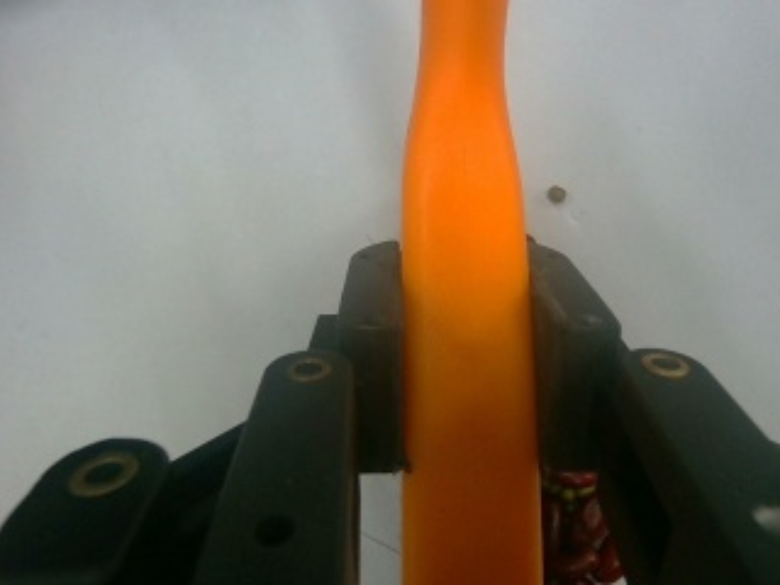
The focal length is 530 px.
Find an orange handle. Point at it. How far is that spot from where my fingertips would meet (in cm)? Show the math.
Where the fingertips would meet: pixel (457, 333), depth ≈ 11.2 cm
Orange handle: pixel (471, 478), depth ≈ 8.4 cm
Forward = object depth - fingertip depth = 8.4 - 11.2 = -2.8 cm
Right of the fingertips ≈ 0.0 cm
Down from the fingertips ≈ 2.1 cm
Distance = √(forward² + right² + down²) = √((-2.8)² + 0.0² + 2.1²) = 3.5 cm
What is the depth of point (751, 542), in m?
0.05
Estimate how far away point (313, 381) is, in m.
0.07
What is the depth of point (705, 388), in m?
0.07
